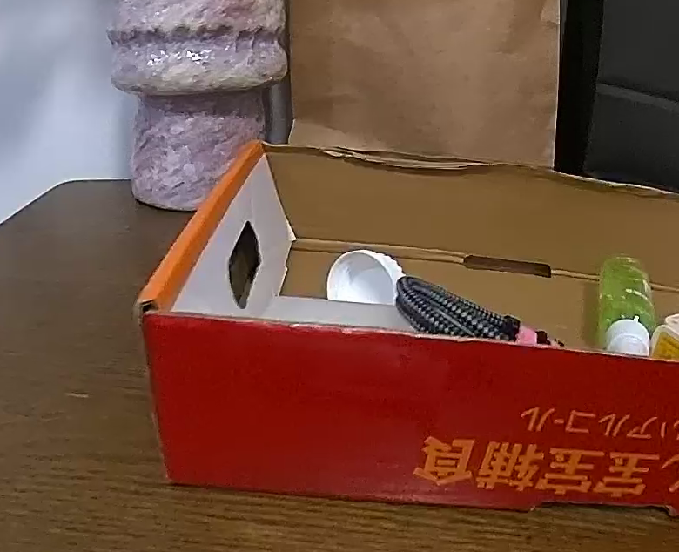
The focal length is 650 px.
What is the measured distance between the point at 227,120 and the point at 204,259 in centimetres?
25.0

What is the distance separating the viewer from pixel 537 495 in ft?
0.688

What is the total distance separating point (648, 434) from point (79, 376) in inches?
9.35

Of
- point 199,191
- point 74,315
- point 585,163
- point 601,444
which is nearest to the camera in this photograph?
point 601,444

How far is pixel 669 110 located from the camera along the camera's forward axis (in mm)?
414

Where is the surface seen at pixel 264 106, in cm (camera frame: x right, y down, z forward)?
(-5.7, -13.6, 50.3)

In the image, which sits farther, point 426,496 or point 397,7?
point 397,7

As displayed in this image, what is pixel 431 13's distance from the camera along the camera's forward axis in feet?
1.495

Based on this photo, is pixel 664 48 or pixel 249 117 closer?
pixel 664 48

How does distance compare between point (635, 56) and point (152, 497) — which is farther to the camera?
point (635, 56)

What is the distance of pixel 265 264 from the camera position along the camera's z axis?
33.9cm

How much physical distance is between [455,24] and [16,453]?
404 millimetres

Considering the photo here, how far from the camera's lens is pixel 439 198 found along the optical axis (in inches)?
15.84

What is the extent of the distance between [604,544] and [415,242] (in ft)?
0.804

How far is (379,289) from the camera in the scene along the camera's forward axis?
310 millimetres

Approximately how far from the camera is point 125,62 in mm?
433

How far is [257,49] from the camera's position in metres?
0.447

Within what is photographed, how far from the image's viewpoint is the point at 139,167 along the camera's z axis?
48.9cm

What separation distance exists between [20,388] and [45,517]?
88 mm

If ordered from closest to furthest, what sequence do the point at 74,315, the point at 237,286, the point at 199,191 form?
1. the point at 237,286
2. the point at 74,315
3. the point at 199,191

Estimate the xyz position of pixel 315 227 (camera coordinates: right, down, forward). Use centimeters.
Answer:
(-1.5, -3.1, 41.4)

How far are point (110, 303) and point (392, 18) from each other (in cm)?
29.2

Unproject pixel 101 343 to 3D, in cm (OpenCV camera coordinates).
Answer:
(-11.8, 3.1, 30.7)
